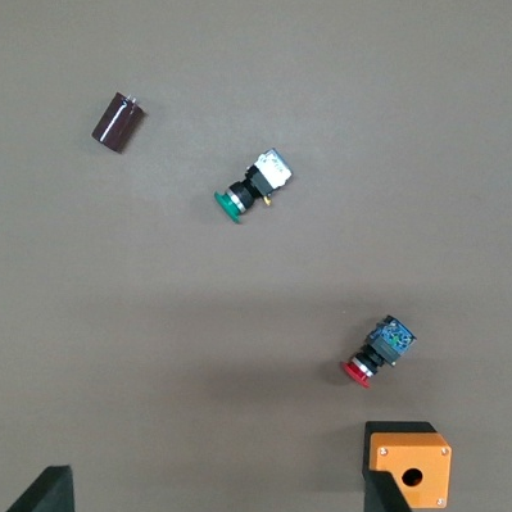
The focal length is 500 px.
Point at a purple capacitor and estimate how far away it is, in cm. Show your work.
Pixel: (122, 117)
Edges: (105, 144), (133, 98)
Span in pixels = √((133 − 105)² + (144 − 98)²) = 54 px
Real span ≈ 5.3 cm
Depth = focal length × real span ÷ span in pixels = 500 × 5.3 ÷ 54 = 49.1 cm
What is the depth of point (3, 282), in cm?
54.7
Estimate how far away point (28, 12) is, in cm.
49.8
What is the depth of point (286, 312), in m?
0.550
